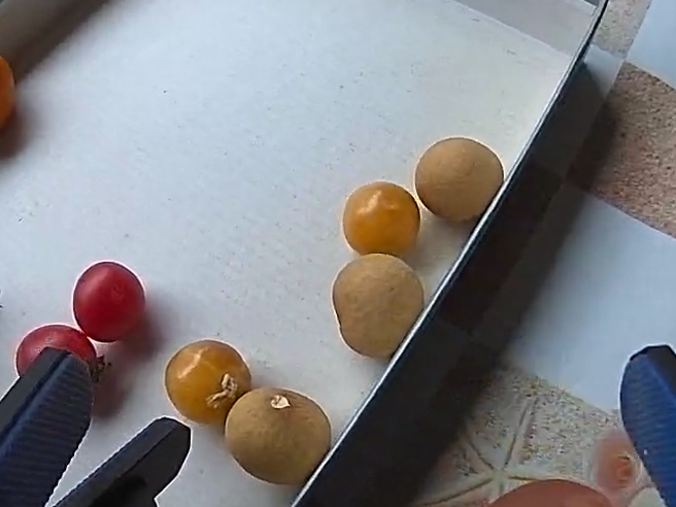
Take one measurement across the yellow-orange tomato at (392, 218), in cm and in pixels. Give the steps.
Real size ~ 2.3 cm
Endpoints: (342, 216), (420, 220)
Size in pixels = sqrt((420 - 342)**2 + (220 - 216)**2) = 78 px
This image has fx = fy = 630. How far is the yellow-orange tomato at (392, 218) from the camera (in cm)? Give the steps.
Distance from the camera = focal length * real size / size in pixels = 630 * 2.3 / 78 = 18.6 cm
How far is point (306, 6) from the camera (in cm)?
25.4
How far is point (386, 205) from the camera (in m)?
0.184
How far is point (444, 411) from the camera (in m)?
0.174
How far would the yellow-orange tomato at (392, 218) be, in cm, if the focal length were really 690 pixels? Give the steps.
Distance from the camera = focal length * real size / size in pixels = 690 * 2.3 / 78 = 20.3 cm
